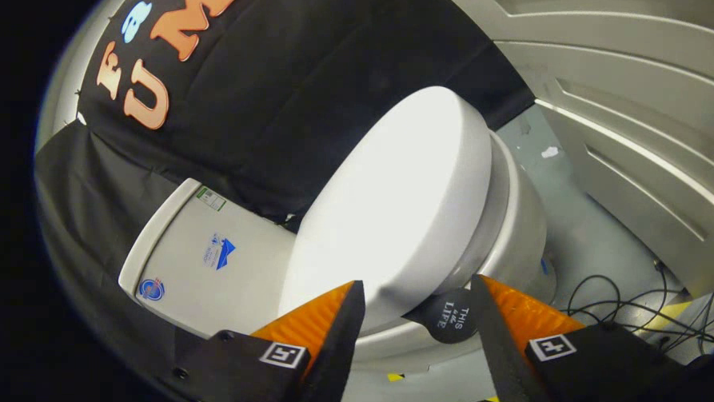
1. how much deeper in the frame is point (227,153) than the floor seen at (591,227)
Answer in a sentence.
Taking the floor seen at (591,227) as the reference, point (227,153) is farther away by 86.0 centimeters.
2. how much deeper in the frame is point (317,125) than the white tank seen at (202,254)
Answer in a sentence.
Taking the white tank seen at (202,254) as the reference, point (317,125) is farther away by 65.6 centimeters.
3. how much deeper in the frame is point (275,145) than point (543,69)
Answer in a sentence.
Taking point (543,69) as the reference, point (275,145) is farther away by 97.2 centimeters.
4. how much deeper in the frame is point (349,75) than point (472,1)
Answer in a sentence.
Taking point (472,1) as the reference, point (349,75) is farther away by 72.2 centimeters.
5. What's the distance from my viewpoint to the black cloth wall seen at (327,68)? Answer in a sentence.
The camera is separated from the black cloth wall seen at (327,68) by 88.8 centimeters.
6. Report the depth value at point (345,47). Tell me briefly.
The depth of point (345,47) is 81.6 centimeters.
